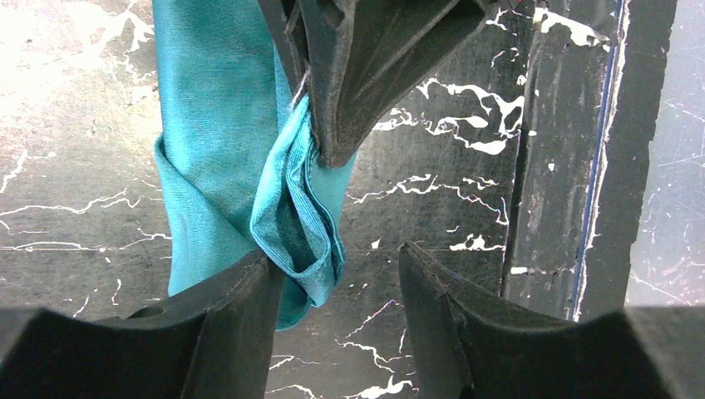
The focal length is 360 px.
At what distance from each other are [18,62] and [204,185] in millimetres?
90

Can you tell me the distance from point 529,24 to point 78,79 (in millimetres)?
254

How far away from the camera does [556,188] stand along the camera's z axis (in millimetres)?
255

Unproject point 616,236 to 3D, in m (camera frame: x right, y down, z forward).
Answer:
(0.212, 0.026, 0.278)

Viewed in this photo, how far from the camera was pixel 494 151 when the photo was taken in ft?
0.759

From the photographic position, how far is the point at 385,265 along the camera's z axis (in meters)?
0.218

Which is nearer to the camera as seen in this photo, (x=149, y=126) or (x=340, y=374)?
(x=149, y=126)

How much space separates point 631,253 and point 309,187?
294 millimetres

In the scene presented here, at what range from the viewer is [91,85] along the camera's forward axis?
15.9 centimetres

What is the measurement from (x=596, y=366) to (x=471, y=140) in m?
0.203

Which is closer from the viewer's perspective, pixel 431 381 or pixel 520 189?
pixel 431 381

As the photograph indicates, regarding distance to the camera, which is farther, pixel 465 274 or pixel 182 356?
pixel 465 274

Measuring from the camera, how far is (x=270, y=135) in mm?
183

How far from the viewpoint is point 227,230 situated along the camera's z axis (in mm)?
168

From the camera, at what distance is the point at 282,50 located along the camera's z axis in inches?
4.38

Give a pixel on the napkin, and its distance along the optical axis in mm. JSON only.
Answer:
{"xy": [208, 124], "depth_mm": 169}

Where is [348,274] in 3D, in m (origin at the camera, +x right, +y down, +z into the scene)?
(0.002, 0.042, 0.212)

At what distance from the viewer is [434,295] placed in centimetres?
8.9
